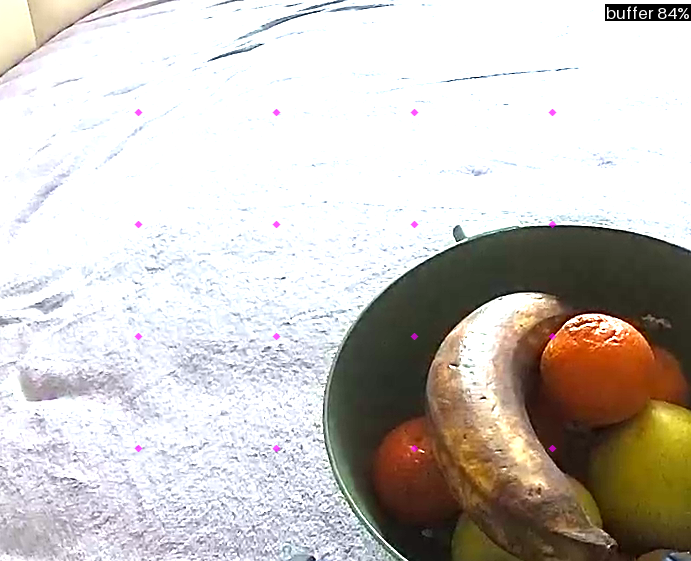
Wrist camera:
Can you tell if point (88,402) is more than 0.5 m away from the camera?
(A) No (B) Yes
A
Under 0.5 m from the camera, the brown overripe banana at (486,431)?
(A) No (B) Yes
B
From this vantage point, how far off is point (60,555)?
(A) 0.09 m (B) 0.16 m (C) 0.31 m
C
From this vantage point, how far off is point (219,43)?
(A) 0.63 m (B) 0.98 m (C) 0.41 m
B
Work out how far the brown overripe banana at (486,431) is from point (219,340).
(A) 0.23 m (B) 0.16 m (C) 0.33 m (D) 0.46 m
A
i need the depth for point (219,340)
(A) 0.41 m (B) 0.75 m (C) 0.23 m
A
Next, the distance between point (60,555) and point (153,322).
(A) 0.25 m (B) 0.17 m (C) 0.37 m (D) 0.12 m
B
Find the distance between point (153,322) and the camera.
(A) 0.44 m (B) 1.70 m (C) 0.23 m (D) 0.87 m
A
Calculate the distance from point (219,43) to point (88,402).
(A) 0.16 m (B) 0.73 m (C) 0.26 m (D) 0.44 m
B
